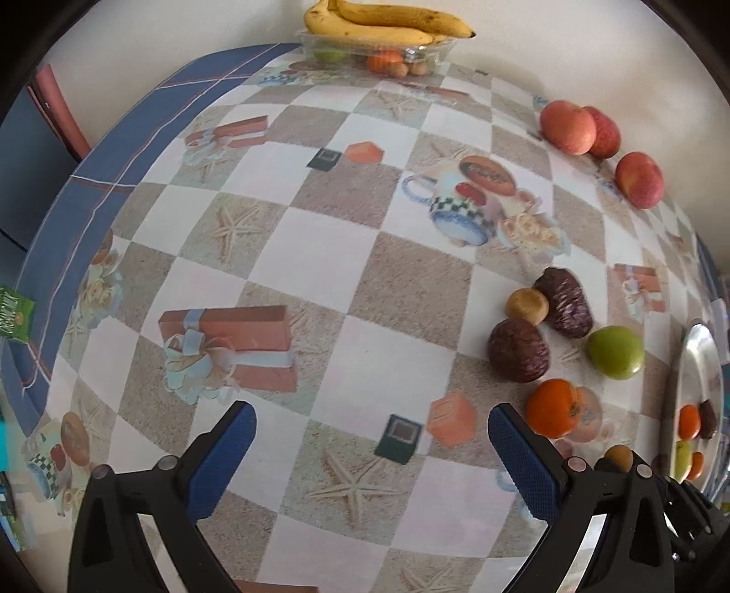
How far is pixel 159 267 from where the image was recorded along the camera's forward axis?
0.527ft

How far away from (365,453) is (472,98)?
1.260 ft

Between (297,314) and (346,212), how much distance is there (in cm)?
7.8

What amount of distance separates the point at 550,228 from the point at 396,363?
0.171 meters

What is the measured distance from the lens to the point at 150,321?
5.87 inches

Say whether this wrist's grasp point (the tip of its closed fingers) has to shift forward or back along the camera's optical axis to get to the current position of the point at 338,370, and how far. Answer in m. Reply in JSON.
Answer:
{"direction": "forward", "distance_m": 0.019}

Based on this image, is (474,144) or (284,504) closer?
(284,504)

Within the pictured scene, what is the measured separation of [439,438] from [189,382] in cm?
15.0

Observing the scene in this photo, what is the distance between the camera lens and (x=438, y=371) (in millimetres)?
153

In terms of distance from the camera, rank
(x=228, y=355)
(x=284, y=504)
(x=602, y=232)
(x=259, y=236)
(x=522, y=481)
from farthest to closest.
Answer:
(x=602, y=232), (x=259, y=236), (x=228, y=355), (x=284, y=504), (x=522, y=481)

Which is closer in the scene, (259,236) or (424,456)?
(424,456)

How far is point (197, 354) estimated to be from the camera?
14.6cm

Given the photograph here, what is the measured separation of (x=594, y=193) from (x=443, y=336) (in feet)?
0.824

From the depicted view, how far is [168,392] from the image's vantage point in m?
0.138

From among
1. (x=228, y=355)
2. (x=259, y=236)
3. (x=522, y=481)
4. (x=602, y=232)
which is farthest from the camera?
(x=602, y=232)

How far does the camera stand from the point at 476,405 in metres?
0.149

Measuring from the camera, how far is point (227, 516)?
0.120 metres

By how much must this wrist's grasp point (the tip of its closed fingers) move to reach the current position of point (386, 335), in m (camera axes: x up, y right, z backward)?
(0.026, 0.010, -0.027)

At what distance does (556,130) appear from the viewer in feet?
0.676

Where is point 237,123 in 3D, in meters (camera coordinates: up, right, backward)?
(0.196, -0.132, -0.204)

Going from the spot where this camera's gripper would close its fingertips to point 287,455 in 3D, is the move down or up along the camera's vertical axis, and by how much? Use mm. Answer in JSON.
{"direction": "down", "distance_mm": 38}

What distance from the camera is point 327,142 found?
0.647 ft

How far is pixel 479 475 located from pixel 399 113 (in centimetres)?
30.1

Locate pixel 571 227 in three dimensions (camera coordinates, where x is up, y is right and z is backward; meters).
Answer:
(0.082, 0.178, -0.190)

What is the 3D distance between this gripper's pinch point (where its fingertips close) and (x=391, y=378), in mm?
23

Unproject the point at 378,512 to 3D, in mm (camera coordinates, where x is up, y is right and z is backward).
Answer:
(-106, 5, -129)

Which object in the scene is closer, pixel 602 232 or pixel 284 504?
pixel 284 504
